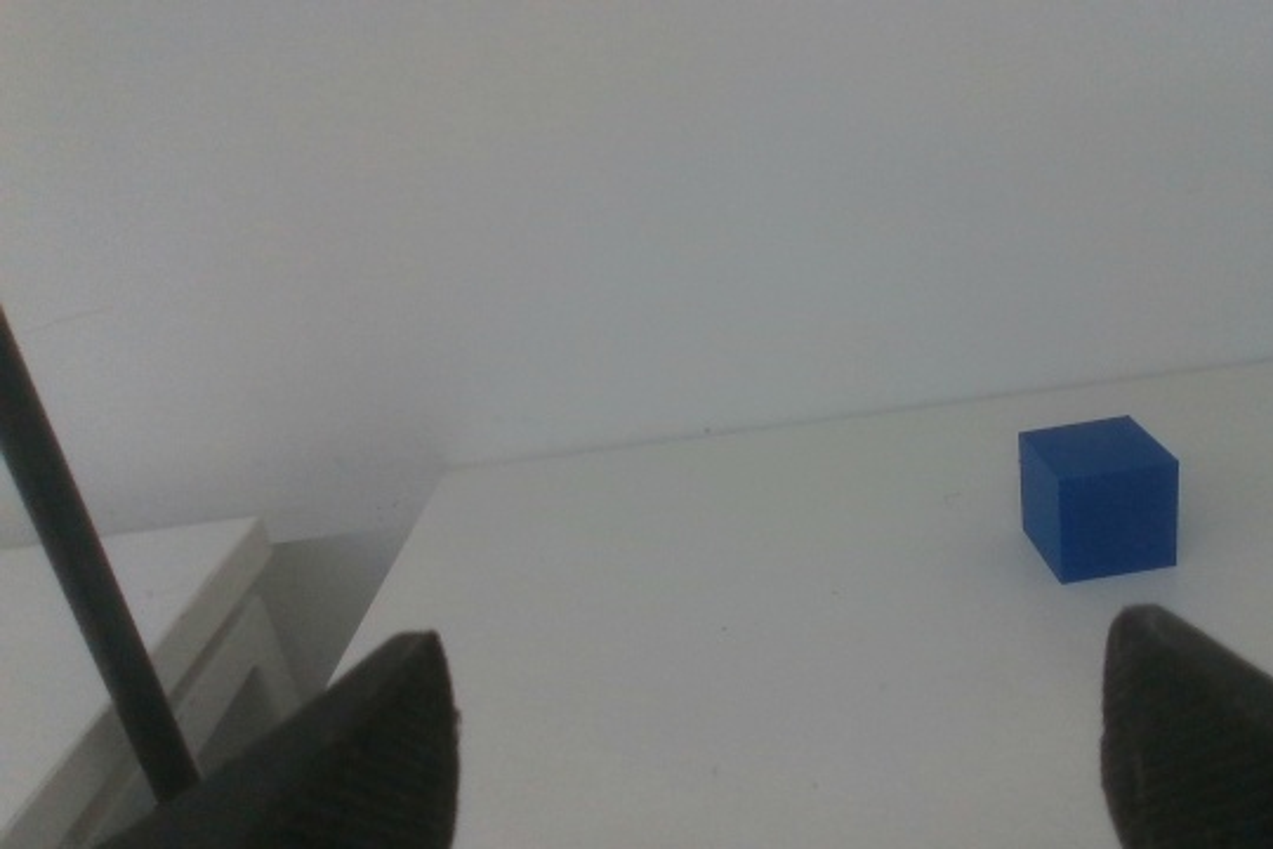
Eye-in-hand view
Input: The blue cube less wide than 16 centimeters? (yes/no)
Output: yes
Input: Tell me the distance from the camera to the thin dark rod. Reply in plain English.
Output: That's 38.3 centimeters.
